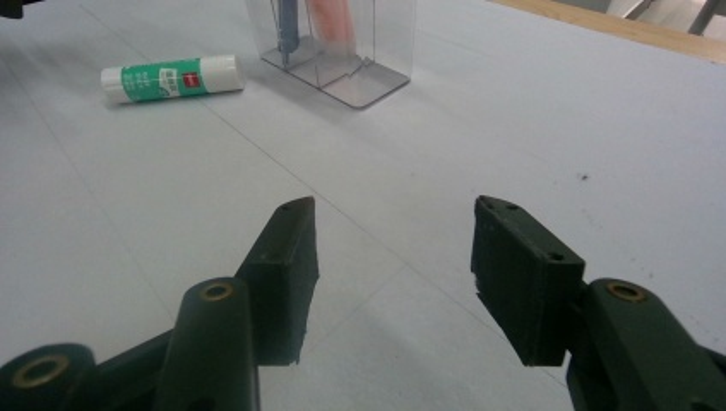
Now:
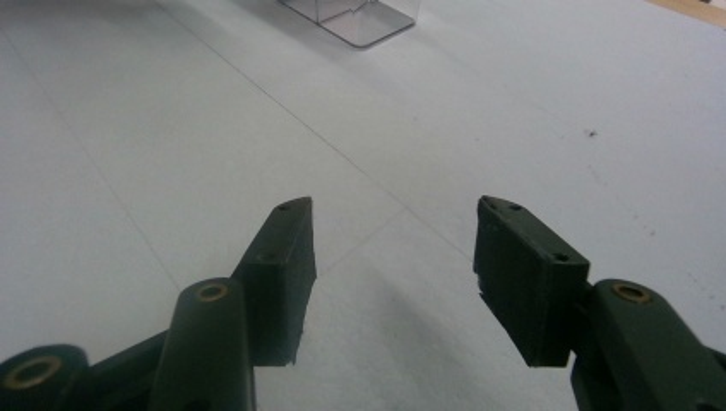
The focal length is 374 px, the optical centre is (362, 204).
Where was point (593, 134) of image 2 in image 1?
[586, 177]
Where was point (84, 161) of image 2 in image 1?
[111, 236]
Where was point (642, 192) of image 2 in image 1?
[638, 233]
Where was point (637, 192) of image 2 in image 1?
[633, 234]
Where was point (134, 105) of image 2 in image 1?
[155, 179]
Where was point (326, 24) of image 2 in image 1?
[326, 89]
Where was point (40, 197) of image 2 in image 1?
[73, 273]
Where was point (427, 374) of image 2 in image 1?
out of view
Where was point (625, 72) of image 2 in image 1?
[615, 112]
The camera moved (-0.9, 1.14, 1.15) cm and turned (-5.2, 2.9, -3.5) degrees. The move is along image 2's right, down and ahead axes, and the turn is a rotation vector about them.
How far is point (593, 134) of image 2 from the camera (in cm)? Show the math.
Same point in image 1: (586, 177)
Lens distortion: small
With the camera's turn undone = (586, 177) rotated by (5.2, -2.9, 3.5) degrees = (565, 157)
Disparity in x = 565 - 593 = -28 px
Pixels from centre = 565 - 362 = 203 px
Depth = (focal length * move right - pixels from centre * move ahead) / disparity = (374 * (-0.9) - 203 * 1.15) / (-28) = (-336.6 - 233.45) / (-28) = -570.05 / (-28) = 20.4 cm
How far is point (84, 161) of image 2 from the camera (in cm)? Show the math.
Same point in image 1: (111, 236)
Lens distortion: small
With the camera's turn undone = (111, 236) rotated by (5.2, -2.9, 3.5) degrees = (83, 186)
Disparity in y = 186 - 161 = 25 px
Pixels from centre = 186 - 204 = -18 px
Depth = (focal length * move down - pixels from centre * move ahead) / disparity = (374 * 1.14 - (-18) * 1.15) / 25 = (426.36 - (-20.7)) / 25 = 447.06 / 25 = 17.9 cm
